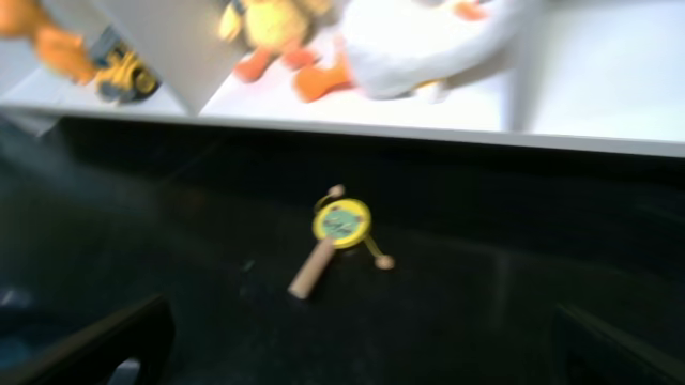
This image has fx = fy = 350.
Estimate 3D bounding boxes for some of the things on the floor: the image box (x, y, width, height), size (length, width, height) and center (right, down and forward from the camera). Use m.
1. yellow rattle drum: [289, 185, 105, 114], [0.094, 0.090, 0.018], [-0.015, 0.041, 0.329] m

